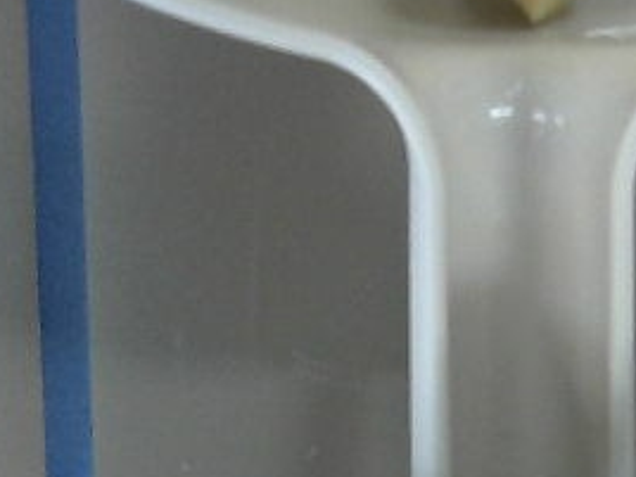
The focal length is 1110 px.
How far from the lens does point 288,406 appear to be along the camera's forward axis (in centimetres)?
23.5

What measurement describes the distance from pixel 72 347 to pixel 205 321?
1.10 inches

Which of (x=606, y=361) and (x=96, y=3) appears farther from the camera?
(x=96, y=3)

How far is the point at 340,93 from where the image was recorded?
22.3cm

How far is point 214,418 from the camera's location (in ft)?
0.775

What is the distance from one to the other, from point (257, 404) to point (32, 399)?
4.7 cm

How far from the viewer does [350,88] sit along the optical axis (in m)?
0.222

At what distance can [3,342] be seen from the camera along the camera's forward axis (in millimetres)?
236

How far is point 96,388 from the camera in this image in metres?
0.236

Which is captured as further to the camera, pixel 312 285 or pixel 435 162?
pixel 312 285

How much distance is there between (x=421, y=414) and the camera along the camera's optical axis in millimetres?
150

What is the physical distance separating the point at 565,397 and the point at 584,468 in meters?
0.010

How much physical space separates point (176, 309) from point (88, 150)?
0.036m

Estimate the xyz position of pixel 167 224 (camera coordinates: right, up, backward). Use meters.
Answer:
(-0.030, 0.003, -0.229)

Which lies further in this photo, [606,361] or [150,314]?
[150,314]

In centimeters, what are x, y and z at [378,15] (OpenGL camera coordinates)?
(1.0, 3.6, -18.0)

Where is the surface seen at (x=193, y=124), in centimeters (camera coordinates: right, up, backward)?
(-2.4, 2.2, -22.5)

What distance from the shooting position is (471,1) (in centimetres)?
19.1

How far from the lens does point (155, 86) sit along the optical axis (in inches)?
8.84

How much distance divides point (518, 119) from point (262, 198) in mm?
84

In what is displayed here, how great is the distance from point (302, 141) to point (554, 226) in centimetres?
8.3
